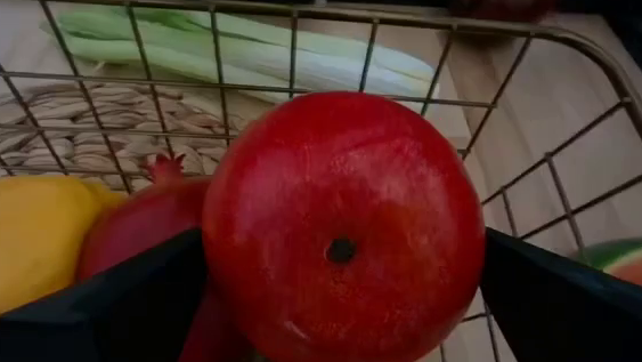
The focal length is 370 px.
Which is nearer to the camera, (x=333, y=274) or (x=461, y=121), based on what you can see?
(x=333, y=274)

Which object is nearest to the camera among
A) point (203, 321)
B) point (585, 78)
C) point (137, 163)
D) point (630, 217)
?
point (203, 321)

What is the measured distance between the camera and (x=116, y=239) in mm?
129

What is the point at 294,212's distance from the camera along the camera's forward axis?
0.078 m

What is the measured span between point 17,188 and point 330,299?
0.139 metres

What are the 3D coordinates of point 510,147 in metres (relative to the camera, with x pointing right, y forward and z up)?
(0.148, 0.291, 0.026)

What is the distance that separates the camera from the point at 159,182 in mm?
154

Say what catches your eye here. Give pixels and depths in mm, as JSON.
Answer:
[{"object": "red apple", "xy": [343, 231], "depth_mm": 79}, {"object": "dark red fruit", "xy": [141, 231], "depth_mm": 129}]

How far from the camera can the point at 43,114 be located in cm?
24.6

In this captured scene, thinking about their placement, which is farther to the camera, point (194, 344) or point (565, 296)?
point (194, 344)

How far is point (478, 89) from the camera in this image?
1.051ft

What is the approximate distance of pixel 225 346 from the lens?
4.79 inches

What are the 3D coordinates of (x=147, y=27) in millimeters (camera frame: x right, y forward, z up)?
(-133, 278, 117)

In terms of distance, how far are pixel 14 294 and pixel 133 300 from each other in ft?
0.303

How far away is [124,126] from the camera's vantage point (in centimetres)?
24.8

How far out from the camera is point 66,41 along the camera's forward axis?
281 millimetres

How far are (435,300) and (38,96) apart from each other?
0.295 m

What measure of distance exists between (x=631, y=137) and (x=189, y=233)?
0.367 metres
